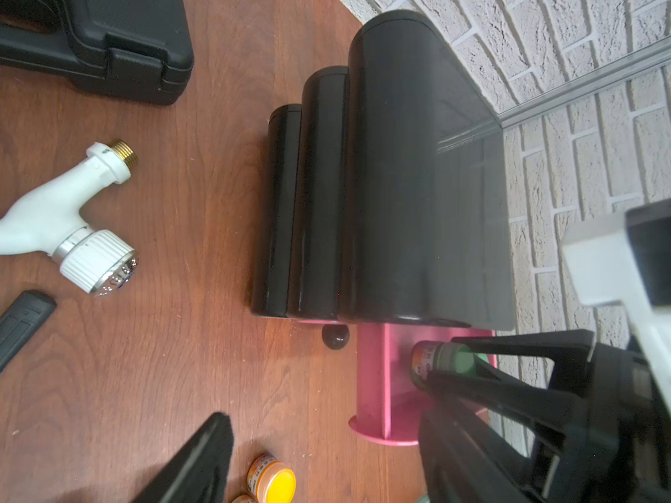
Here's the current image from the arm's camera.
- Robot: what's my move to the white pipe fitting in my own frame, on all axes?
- The displacement from the fingertips to the white pipe fitting in the end-effector frame is 173 millimeters left, 29 millimeters up and 98 millimeters forward.
